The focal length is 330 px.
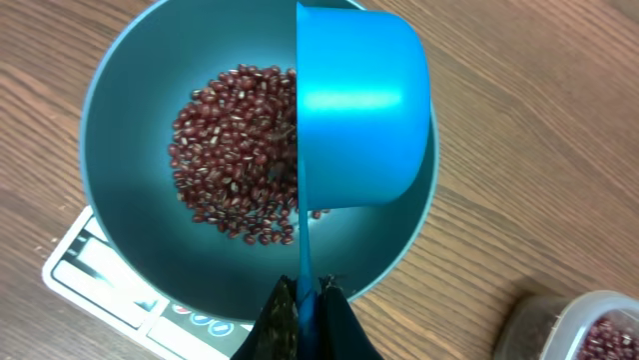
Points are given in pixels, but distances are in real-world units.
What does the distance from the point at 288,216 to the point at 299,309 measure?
0.14 metres

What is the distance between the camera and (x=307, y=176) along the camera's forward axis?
4.50 inches

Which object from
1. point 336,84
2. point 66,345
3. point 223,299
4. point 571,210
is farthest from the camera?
point 571,210

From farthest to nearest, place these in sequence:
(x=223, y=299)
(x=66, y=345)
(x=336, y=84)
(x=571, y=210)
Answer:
1. (x=571, y=210)
2. (x=66, y=345)
3. (x=223, y=299)
4. (x=336, y=84)

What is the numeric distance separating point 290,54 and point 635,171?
35.1 centimetres

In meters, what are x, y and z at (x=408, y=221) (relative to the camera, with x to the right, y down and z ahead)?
(0.047, 0.022, 0.167)

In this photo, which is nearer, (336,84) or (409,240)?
(336,84)

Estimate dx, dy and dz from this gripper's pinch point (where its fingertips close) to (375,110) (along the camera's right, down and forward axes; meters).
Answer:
(0.020, -0.058, 0.014)

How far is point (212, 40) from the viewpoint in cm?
18.4

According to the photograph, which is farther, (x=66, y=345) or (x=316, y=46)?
(x=66, y=345)

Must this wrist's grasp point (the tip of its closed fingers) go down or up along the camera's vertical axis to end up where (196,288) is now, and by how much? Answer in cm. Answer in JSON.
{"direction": "down", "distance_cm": 1.8}

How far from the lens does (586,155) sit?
0.998ft

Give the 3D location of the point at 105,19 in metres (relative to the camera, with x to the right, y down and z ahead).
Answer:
(-0.159, -0.119, 0.241)

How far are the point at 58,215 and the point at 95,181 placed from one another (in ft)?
0.40

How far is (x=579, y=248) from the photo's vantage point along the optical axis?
0.967 feet

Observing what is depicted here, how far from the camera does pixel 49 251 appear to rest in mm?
223

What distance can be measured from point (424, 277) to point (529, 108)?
185mm

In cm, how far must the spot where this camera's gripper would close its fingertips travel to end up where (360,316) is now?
18.1

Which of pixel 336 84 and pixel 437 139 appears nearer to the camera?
pixel 336 84

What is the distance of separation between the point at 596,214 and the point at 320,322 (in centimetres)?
34.6

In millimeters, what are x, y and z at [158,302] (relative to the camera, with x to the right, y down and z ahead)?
(-106, 83, 216)

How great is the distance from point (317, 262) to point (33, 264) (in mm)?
197

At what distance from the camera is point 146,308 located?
215 mm

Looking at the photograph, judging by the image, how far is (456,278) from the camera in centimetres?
27.2

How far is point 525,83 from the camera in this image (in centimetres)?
29.9

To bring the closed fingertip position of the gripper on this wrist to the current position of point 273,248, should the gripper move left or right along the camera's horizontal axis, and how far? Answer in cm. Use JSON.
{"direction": "left", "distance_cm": 2.8}

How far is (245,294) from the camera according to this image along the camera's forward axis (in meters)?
0.17
